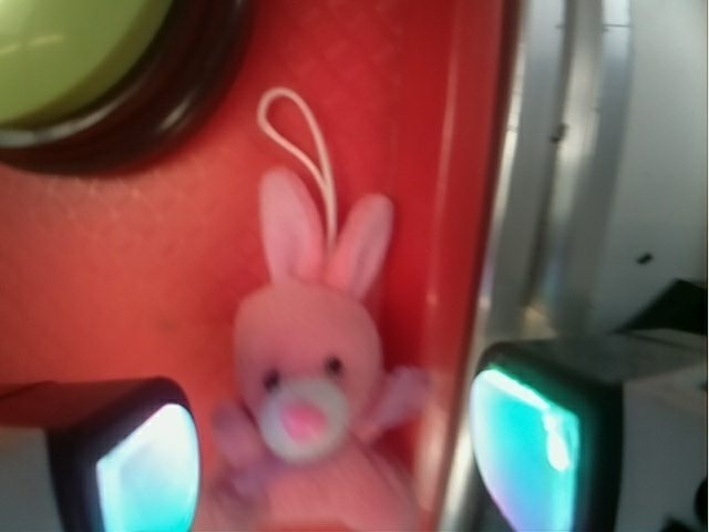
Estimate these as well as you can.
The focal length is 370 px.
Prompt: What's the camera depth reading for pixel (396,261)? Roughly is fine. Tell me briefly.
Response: Looking through the camera, pixel (396,261) is about 10 centimetres away.

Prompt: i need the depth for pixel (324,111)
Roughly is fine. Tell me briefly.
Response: The z-distance from the camera to pixel (324,111) is 10 centimetres.

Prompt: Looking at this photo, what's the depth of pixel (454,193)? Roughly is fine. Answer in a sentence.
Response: From the look of it, pixel (454,193) is 8 centimetres from the camera.

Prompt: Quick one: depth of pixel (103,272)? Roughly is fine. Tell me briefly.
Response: The z-distance from the camera to pixel (103,272) is 10 centimetres.

